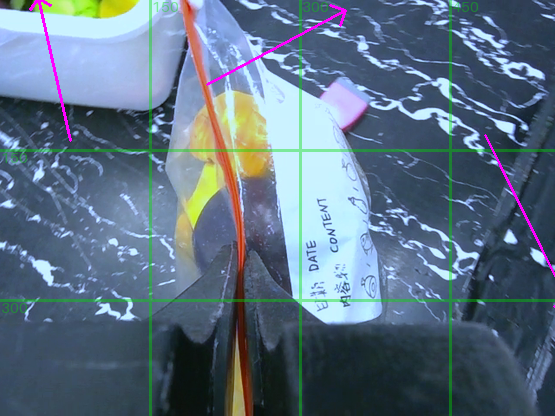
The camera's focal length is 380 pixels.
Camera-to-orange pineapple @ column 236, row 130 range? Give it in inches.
6.0
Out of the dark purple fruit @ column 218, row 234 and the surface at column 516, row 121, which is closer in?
dark purple fruit @ column 218, row 234
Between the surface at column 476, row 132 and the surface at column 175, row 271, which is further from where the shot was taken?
surface at column 476, row 132
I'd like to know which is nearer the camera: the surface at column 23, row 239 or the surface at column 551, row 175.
surface at column 23, row 239
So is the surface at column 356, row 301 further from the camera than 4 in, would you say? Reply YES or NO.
YES
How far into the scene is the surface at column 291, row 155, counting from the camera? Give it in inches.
6.3
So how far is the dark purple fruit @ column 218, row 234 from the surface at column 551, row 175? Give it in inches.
15.4
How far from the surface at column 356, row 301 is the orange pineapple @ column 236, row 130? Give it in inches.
3.4
